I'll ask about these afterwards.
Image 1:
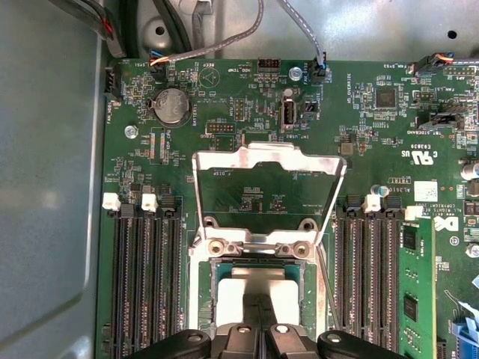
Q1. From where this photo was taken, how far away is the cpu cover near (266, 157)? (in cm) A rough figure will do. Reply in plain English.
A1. The cpu cover near (266, 157) is at a depth of 12 cm.

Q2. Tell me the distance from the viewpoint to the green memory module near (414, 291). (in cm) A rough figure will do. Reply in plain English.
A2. In camera coordinates, the green memory module near (414, 291) has a depth of 14 cm.

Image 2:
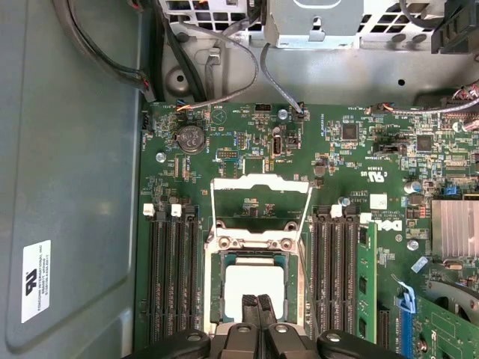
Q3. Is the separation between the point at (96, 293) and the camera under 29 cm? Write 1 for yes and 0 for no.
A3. 1

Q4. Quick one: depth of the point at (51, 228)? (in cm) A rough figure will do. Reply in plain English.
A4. Along the camera's viewing axis, the point at (51, 228) is 13 cm out.

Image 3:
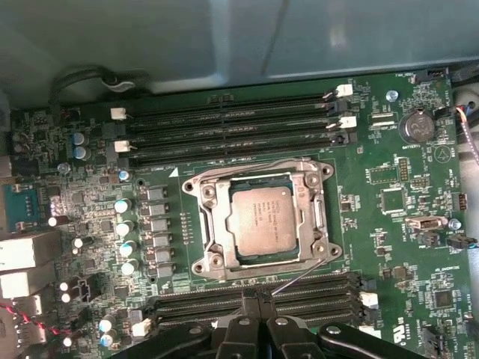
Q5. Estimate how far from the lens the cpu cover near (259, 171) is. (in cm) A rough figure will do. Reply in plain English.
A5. Measured from the camera, the cpu cover near (259, 171) is 20 cm away.

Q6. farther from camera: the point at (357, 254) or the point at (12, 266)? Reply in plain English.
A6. Between the point at (357, 254) and the point at (12, 266), the one lying at greater depth is the point at (357, 254).

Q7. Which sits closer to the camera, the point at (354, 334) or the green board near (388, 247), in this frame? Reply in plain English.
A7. When the point at (354, 334) and the green board near (388, 247) are compared by distance to the camera, the closer is the point at (354, 334).

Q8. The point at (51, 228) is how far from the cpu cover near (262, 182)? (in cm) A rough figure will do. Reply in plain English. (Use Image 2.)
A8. The point at (51, 228) lies at a distance from the cpu cover near (262, 182) of about 11 cm.

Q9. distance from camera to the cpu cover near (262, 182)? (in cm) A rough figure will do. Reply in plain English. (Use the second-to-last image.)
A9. Measured from the camera, the cpu cover near (262, 182) is 18 cm away.

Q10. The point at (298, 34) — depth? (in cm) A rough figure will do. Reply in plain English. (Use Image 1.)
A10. The point at (298, 34) has a depth from the camera of 19 cm.

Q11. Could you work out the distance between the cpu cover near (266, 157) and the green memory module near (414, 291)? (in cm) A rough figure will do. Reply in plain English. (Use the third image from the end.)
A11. A straight line from the cpu cover near (266, 157) to the green memory module near (414, 291) would be 10 cm long.

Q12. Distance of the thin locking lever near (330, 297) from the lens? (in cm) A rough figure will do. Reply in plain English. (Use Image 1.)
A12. From the lens, the thin locking lever near (330, 297) is about 15 cm away.

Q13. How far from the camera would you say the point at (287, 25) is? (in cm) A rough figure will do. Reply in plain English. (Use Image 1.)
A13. The point at (287, 25) has a depth from the camera of 19 cm.

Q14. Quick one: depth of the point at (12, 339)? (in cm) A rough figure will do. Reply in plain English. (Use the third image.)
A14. Relative to the camera, the point at (12, 339) sits at a depth of 18 cm.

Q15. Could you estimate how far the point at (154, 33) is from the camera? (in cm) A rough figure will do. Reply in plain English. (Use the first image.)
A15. The camera's distance to the point at (154, 33) comes out to 19 cm.

